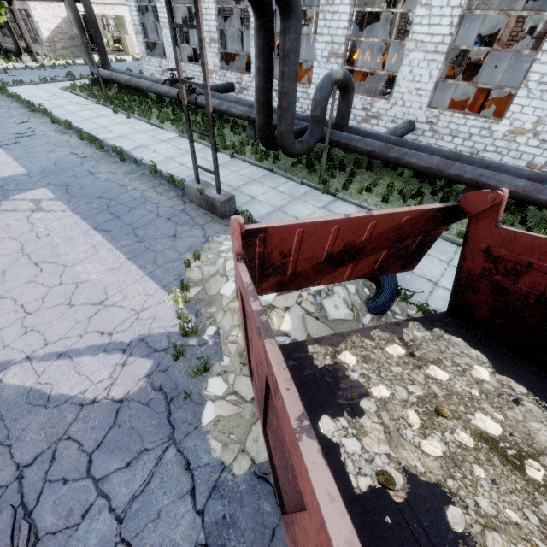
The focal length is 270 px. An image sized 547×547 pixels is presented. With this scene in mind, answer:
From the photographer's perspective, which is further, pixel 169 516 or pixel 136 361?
pixel 136 361

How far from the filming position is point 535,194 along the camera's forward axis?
7672mm

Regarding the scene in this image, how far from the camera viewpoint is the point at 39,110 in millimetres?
15633

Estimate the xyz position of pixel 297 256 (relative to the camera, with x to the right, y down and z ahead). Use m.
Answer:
(0.31, -0.22, 3.60)

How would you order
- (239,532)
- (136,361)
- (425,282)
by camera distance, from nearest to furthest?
1. (239,532)
2. (136,361)
3. (425,282)

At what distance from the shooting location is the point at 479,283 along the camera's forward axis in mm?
3477

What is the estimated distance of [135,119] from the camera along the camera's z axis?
1555 cm

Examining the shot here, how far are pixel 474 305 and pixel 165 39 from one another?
2624 centimetres

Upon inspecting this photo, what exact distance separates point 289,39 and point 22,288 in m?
8.93

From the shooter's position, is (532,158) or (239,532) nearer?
(239,532)

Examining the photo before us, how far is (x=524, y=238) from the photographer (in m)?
2.91

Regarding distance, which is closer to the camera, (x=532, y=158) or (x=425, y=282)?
(x=425, y=282)

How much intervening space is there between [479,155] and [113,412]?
15125 mm

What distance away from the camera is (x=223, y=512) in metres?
3.36

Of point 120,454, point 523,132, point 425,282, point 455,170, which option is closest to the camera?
point 120,454

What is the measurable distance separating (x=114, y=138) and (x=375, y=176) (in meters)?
12.3

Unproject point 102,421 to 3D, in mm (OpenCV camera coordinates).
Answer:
(-2585, 2237, 4125)

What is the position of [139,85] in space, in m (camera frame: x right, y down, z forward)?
(-8.49, -11.96, 17.36)

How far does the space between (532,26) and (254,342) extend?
109 ft

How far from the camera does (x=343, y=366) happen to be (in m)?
3.15

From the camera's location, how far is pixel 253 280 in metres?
3.80

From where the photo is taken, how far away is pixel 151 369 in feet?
15.6

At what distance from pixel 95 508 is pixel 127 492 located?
387mm
